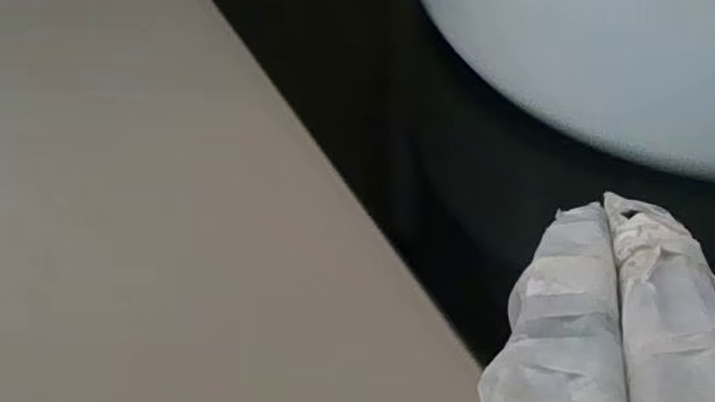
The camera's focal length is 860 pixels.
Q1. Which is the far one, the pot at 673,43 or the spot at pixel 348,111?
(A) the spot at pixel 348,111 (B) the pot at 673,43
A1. (A) the spot at pixel 348,111

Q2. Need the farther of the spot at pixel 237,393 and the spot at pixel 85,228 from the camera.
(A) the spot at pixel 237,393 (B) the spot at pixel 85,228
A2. (B) the spot at pixel 85,228

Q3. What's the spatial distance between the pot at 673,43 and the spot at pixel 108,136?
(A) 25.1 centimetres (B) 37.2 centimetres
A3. (A) 25.1 centimetres

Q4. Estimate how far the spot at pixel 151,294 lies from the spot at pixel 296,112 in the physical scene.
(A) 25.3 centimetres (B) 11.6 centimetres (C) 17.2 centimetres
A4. (B) 11.6 centimetres

